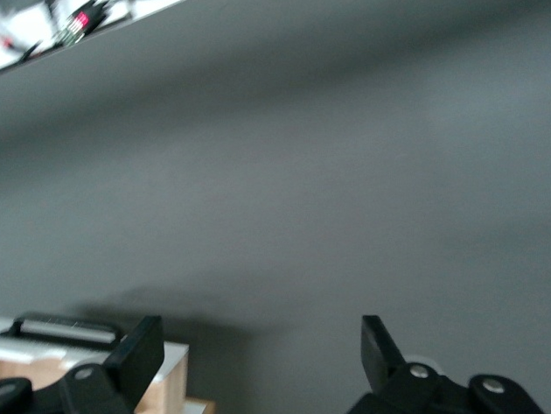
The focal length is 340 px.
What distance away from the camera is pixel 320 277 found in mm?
557

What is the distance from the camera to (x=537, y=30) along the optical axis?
0.466 m

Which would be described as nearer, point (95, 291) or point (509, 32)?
point (509, 32)

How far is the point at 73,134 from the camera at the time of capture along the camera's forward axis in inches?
22.79

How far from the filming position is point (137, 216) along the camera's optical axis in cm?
58.5

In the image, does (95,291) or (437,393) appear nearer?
(437,393)

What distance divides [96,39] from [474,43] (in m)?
0.583

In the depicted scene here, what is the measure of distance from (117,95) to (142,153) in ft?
0.335

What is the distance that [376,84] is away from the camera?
50.4cm

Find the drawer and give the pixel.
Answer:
(166, 368)

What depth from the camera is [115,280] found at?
607 mm

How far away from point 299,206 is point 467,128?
0.903 ft

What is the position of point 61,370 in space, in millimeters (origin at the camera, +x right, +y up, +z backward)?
(-324, -248, -510)

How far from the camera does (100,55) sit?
55.4 centimetres

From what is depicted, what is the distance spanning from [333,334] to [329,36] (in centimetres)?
47.5

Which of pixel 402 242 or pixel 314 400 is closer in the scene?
pixel 402 242

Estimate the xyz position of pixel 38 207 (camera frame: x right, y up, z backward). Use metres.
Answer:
(-0.428, -0.002, -0.608)

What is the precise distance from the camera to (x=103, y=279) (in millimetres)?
611
